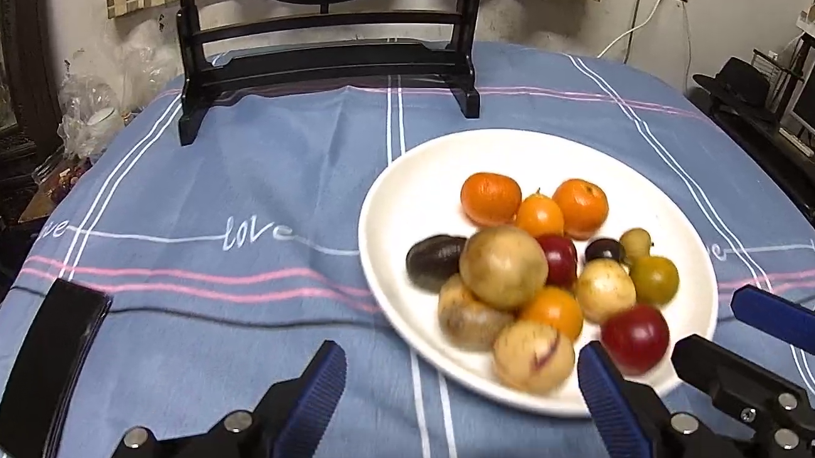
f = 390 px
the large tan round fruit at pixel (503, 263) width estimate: 4 centimetres
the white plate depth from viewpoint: 28 centimetres
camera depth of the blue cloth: 24 centimetres
